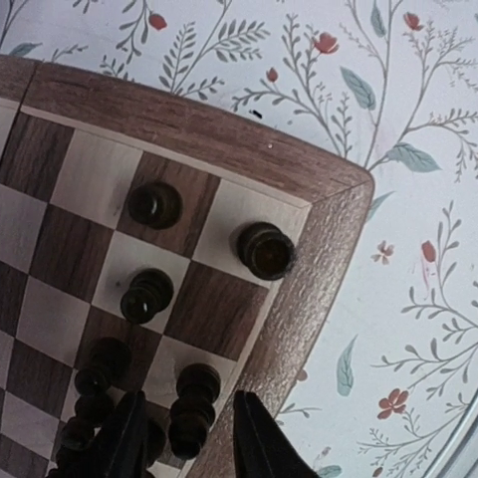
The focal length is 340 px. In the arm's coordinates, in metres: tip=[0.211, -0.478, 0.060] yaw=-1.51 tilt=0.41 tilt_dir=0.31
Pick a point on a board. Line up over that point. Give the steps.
Board: at (172, 119)
Where the gripper would land: (190, 406)
Gap right in the picture ~ -0.009 m
Gap up in the picture ~ 0.092 m
Picture right, in the arm's axes = (cos(yaw), sin(yaw)) = (cos(-1.51), sin(-1.51)) = (0.061, -0.998)
Picture up, in the arm's axes = (-sin(yaw), cos(yaw)) = (0.998, 0.061)
Move = gap right * picture right + gap up * picture up = -0.009 * (0.061, -0.998) + 0.092 * (0.998, 0.061) = (0.091, 0.015) m
Target = tip + move = (0.211, -0.478) + (0.091, 0.015) = (0.302, -0.463) m
Distance to move = sqrt(0.091**2 + 0.015**2) = 0.092 m
Lined up to begin with (within 0.02 m)? 0.092 >= 0.02, so no
